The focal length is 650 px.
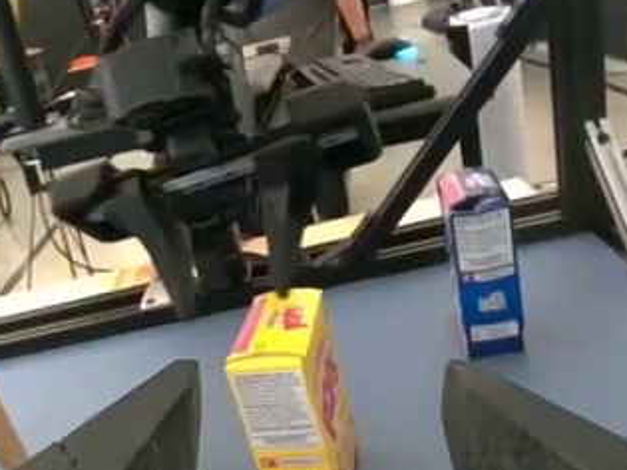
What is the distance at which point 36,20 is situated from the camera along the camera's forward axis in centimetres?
536.8

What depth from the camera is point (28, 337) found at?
64.4 centimetres

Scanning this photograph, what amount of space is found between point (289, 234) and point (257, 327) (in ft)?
0.171

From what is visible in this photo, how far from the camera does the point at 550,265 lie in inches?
22.98

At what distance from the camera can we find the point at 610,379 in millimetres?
432

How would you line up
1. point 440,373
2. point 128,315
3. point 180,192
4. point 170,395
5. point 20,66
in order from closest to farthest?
point 170,395 → point 180,192 → point 440,373 → point 128,315 → point 20,66

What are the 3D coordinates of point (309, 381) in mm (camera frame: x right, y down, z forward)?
(-2, 73, 317)

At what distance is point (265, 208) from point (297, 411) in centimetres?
10.5

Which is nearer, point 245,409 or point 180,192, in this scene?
point 245,409

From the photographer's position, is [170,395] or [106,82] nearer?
[170,395]

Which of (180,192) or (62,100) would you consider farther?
(62,100)

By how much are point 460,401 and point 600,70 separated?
55.6cm

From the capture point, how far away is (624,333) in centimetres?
47.4

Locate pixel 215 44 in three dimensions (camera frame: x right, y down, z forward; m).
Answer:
(-0.052, -0.099, 0.340)

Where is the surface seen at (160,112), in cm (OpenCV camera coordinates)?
(-7.8, -6.2, 32.5)

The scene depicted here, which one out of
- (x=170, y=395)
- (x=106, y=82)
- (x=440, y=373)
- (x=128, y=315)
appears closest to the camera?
(x=170, y=395)

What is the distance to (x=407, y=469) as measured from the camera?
0.391 metres

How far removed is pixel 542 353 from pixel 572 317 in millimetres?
53

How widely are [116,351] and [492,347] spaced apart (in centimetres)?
34.6

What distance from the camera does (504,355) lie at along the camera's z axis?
0.478m

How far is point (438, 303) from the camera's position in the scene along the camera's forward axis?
56.6 centimetres

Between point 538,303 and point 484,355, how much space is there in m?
0.086

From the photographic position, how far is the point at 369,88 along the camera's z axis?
3.306 ft
